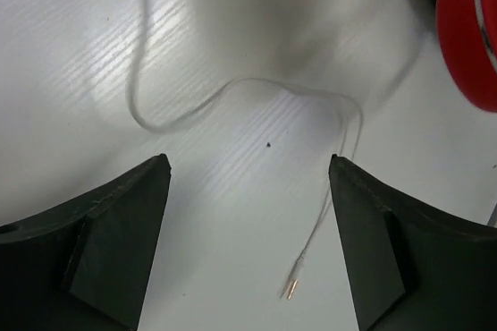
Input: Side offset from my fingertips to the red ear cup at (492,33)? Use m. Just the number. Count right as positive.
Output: +0.104
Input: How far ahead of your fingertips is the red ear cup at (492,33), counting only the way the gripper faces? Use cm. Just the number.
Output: 4.1
